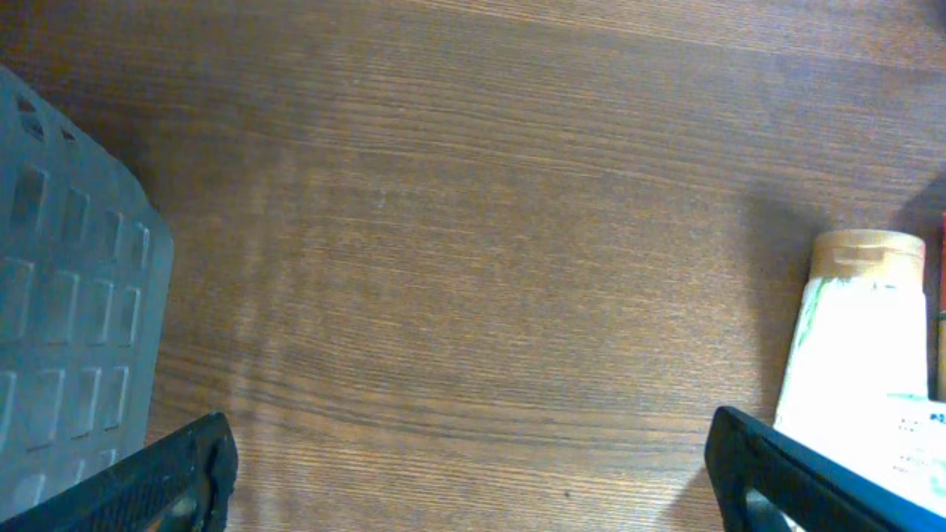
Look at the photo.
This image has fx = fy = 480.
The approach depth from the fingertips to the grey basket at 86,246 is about 11 centimetres.
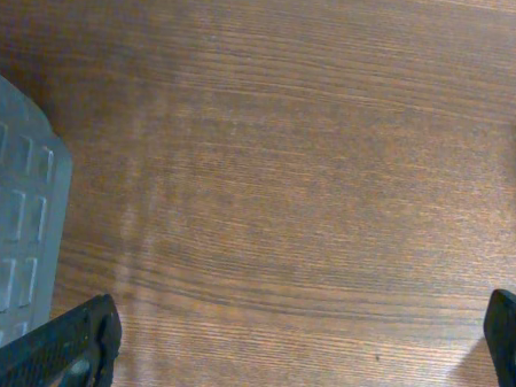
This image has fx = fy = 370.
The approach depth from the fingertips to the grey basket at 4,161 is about 11 centimetres.
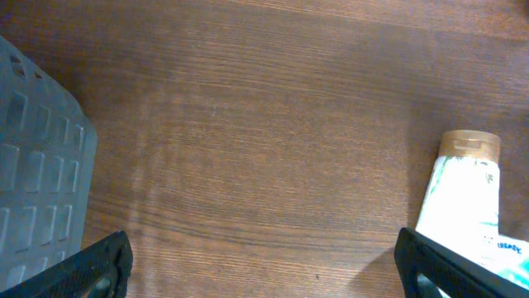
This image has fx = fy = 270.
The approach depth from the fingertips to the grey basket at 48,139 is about 11 centimetres.
